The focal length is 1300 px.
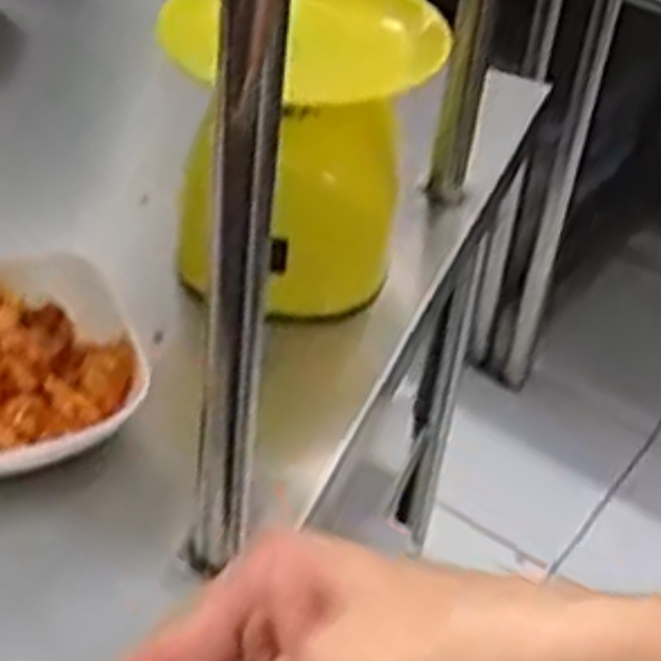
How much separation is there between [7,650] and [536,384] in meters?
1.290

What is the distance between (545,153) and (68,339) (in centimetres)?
106.1

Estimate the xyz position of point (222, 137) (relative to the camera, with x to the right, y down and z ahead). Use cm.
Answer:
(-4.0, -7.2, 48.4)

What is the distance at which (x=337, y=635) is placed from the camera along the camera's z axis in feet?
1.185

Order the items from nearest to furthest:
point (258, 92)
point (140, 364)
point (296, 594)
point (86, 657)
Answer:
point (296, 594), point (258, 92), point (86, 657), point (140, 364)

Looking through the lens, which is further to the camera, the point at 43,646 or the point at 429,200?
the point at 429,200

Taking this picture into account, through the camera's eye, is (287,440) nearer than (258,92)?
No

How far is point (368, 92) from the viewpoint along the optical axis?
0.716 meters

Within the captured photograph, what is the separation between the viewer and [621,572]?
66.89 inches

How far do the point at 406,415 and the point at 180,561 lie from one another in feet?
1.828

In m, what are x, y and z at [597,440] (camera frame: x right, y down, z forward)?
(0.349, 0.143, 1.773)

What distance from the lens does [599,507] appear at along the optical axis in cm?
168.9

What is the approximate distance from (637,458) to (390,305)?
97.9cm

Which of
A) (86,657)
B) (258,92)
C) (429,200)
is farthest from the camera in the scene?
(429,200)

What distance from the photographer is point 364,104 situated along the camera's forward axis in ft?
2.351

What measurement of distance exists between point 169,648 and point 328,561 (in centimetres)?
6.1

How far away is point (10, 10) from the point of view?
1013 millimetres

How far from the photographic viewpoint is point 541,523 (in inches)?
67.22

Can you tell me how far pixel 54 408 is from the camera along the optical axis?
0.658 metres

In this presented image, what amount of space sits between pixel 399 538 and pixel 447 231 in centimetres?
20.7

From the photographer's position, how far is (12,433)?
66.0 cm

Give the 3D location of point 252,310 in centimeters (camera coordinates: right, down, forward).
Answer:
(-3.3, -0.8, 53.9)
